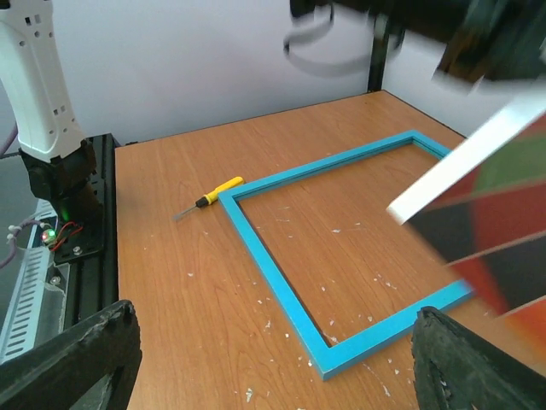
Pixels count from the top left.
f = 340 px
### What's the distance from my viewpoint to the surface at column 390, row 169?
About 63 cm

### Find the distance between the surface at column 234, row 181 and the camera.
About 60 cm

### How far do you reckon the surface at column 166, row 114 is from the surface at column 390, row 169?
About 54 cm

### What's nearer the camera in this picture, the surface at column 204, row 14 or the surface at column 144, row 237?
The surface at column 144, row 237

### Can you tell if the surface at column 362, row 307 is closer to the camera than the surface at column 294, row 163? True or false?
True

